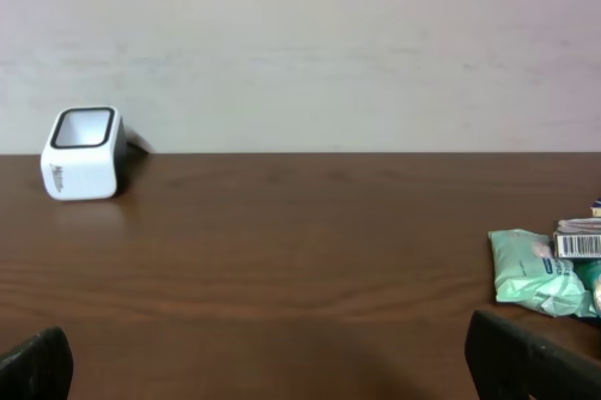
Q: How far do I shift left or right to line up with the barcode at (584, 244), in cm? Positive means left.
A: -27.3
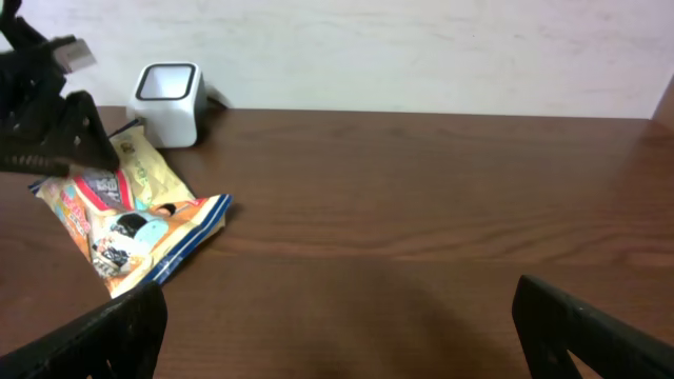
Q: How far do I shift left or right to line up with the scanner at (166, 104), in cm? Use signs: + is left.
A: 21.8
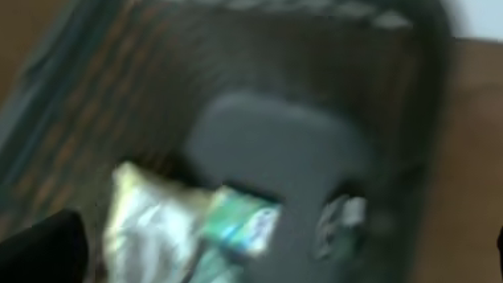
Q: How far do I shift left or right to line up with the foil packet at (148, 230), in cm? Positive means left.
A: 13.1
